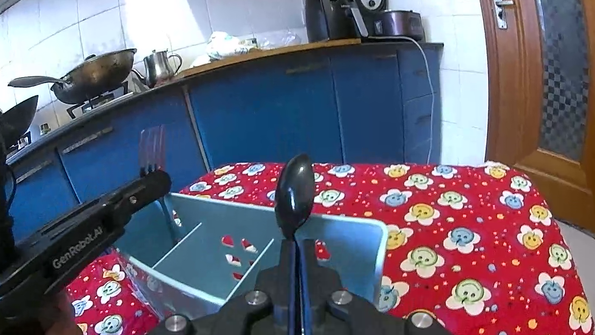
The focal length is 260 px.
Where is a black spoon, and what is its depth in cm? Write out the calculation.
Pixel: (294, 190)
Opposite edges: (294, 157), (294, 232)
Apparent size = 232 - 157 = 75 px
Actual size: about 3.9 cm
Depth = focal length * actual size / apparent size = 260 * 3.9 / 75 = 13.5 cm
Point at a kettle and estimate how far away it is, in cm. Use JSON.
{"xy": [158, 68], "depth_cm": 85.0}
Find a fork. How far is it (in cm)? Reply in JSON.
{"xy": [151, 140], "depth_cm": 17.0}
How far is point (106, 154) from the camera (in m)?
0.521
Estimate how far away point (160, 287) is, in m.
0.111
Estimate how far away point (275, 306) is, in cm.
7.8
